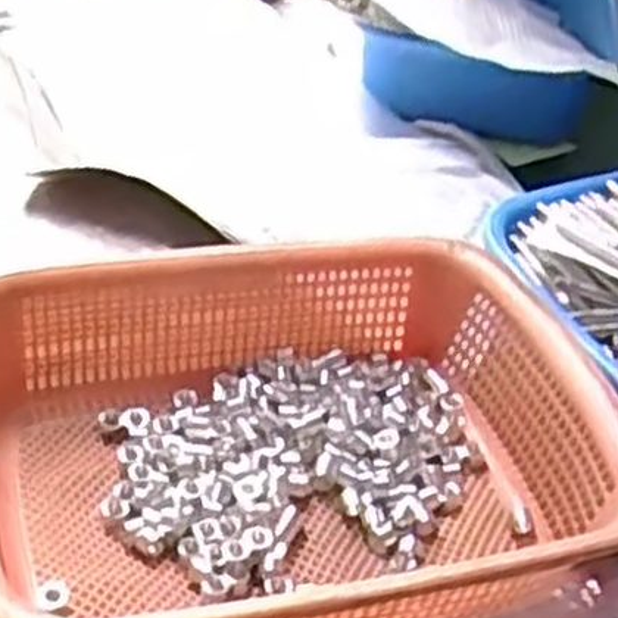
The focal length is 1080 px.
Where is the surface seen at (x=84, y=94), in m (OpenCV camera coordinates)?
(-0.181, -0.171, 0.878)

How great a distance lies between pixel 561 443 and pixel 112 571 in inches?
8.58

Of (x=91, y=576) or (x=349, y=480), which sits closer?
(x=91, y=576)

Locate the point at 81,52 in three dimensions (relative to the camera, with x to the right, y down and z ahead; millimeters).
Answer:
(-184, -207, 888)

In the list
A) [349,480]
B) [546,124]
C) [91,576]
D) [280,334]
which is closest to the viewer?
[91,576]

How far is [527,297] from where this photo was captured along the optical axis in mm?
545

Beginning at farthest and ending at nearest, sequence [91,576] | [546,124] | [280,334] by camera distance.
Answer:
[546,124] → [280,334] → [91,576]

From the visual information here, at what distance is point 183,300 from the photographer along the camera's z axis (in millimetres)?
539

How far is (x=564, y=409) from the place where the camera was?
0.51 meters

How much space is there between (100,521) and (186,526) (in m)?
0.04

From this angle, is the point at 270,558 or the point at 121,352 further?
the point at 121,352

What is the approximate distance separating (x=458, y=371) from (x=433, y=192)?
16.9 cm

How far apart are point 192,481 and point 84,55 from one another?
1.639 ft

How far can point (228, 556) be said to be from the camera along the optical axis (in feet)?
1.54

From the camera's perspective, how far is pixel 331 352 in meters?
0.58

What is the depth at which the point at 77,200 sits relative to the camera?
61.5cm

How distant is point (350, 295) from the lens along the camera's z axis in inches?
22.65

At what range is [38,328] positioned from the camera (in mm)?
521

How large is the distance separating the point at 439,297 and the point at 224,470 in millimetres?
156

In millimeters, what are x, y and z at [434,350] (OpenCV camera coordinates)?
(69, 23, 592)

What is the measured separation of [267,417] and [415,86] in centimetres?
34.1

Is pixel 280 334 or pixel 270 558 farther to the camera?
pixel 280 334

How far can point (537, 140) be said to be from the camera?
0.81 metres
